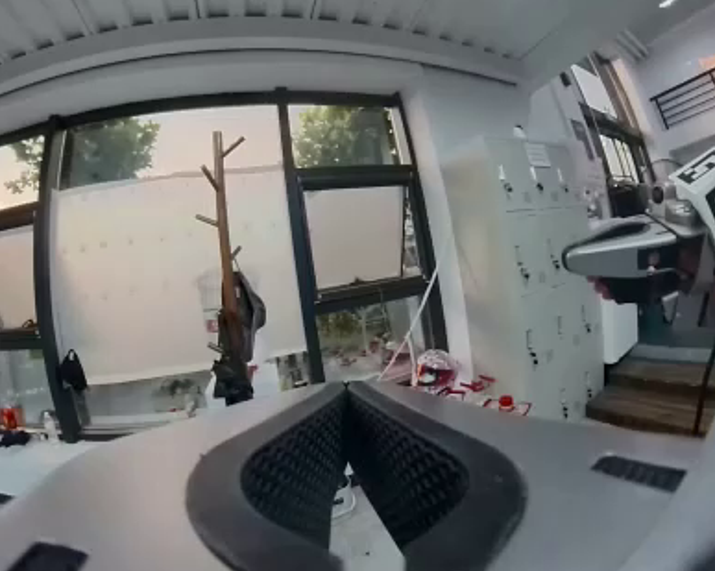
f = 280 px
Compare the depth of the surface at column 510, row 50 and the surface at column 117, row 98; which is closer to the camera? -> The surface at column 117, row 98
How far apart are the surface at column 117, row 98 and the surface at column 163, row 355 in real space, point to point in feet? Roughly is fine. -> ~6 ft
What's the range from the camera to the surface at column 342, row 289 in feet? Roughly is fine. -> ~6 ft
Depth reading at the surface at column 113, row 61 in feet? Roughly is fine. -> ~3 ft
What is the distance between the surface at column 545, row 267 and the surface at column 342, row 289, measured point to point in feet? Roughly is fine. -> ~4 ft
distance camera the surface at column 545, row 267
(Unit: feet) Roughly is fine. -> ~5 ft
